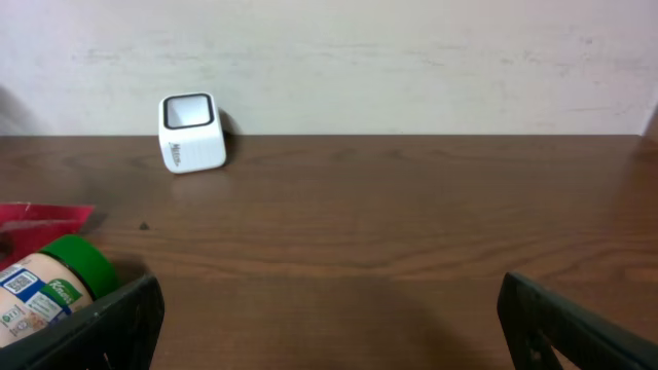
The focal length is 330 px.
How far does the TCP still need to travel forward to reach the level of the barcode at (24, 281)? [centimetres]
10.4
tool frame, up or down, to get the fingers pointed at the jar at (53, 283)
down
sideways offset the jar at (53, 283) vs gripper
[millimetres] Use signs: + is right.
-194
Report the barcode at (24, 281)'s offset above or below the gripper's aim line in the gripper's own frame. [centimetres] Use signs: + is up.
-8.3
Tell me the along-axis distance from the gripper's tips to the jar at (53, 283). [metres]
0.111
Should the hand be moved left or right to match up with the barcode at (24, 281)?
left
